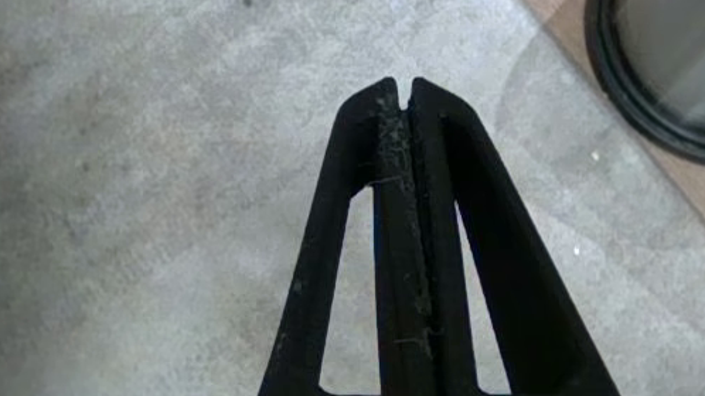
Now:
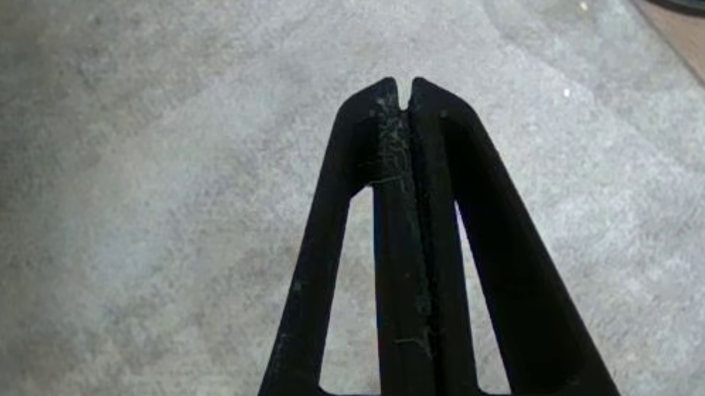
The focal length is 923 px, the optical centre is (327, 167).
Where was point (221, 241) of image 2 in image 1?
out of view
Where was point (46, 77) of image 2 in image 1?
[30, 227]
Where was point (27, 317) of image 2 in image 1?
out of view
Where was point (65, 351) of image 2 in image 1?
out of view
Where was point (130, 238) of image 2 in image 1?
out of view
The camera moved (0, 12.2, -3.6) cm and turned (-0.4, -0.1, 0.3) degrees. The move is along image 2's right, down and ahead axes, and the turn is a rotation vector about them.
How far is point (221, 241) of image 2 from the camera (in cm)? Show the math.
Same point in image 1: out of view, so can't triangulate
Estimated depth ~ 74.3 cm
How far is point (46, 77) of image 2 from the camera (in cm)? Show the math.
Same point in image 1: (30, 227)
Lens distortion: small
Without the rotation = (30, 227) rotated by (0.4, 0.1, -0.3) degrees = (32, 222)
Parallax in y = 222 - 77 = 145 px
Pixels from centre = 222 - 167 = 55 px
Depth = (focal length * move down - pixels from centre * move ahead) / parallax = (923 * 12.2 - 55 * (-3.6)) / 145 = (11260.6 - (-198)) / 145 = 11458.6 / 145 = 79.0 cm
